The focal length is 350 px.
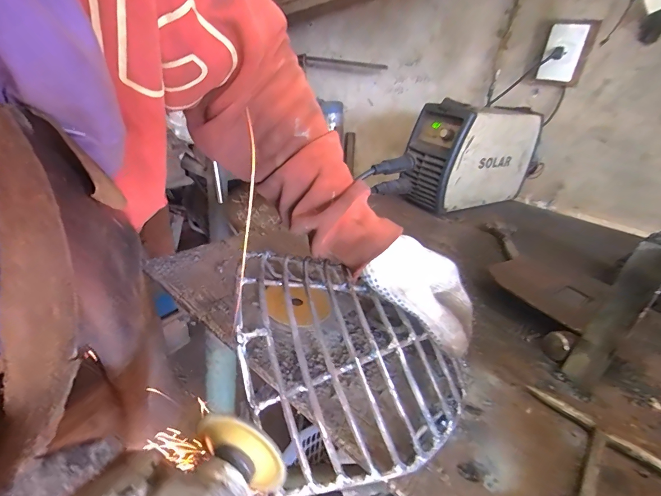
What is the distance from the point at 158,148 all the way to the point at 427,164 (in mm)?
588

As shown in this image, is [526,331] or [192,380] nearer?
[526,331]

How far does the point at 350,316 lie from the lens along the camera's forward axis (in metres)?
0.439

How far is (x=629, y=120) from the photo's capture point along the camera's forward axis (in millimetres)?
755

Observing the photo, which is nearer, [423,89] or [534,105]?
[534,105]

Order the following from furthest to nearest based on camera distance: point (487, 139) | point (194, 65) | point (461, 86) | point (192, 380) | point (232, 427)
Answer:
1. point (461, 86)
2. point (487, 139)
3. point (192, 380)
4. point (194, 65)
5. point (232, 427)

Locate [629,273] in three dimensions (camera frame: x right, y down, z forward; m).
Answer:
(0.279, 0.024, 0.324)

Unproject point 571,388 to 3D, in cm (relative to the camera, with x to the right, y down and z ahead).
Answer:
(25.7, 15.0, 37.1)

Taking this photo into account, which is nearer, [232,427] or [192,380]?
[232,427]

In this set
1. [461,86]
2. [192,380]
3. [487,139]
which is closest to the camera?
[192,380]

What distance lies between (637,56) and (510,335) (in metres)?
0.681

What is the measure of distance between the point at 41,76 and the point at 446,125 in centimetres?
68.9

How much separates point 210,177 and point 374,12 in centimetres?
70.0

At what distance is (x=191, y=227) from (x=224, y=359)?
1.054 metres

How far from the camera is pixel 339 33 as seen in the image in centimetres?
107.6

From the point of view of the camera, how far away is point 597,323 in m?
0.348

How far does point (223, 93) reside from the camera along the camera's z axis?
0.965 ft

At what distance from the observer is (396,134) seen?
1.131m

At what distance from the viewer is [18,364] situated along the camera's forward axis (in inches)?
7.89

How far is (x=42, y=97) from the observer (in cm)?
15.8

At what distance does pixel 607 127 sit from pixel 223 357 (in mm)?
936

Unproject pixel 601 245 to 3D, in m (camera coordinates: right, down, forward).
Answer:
(0.537, -0.005, 0.688)

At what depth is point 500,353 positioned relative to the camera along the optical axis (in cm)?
41.0
